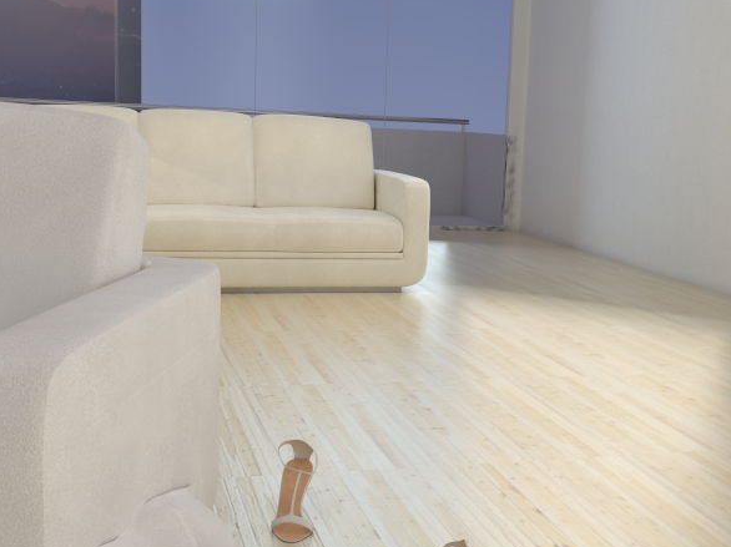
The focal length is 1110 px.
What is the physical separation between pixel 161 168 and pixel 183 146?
0.17 m

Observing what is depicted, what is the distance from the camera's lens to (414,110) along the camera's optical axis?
28.5 ft

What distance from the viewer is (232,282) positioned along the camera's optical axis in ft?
17.6

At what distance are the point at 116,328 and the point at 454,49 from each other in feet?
24.5

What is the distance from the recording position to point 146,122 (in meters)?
5.82

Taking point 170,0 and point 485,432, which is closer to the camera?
point 485,432

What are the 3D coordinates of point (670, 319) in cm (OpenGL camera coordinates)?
(141, -21, -503)

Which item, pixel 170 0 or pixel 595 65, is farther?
pixel 170 0

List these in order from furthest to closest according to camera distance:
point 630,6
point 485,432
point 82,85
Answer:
point 82,85 → point 630,6 → point 485,432

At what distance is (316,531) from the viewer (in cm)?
233

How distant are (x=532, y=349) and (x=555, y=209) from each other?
4108 millimetres

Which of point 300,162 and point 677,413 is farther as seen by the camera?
point 300,162

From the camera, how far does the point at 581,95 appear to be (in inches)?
305

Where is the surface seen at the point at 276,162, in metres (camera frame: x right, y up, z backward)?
(-0.46, 0.58, -5.91)

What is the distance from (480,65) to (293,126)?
3178mm

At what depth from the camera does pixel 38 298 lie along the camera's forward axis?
1.86m

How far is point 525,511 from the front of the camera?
2.46 metres

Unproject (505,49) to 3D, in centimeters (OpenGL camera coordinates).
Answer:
(112, 178, -877)

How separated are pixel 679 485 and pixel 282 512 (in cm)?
99

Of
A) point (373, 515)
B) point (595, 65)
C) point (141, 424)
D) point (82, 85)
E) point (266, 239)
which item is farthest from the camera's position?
point (82, 85)

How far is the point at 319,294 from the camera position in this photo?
543 cm

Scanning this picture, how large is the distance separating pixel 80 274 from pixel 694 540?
4.49 feet

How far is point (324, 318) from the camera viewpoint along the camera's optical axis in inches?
189
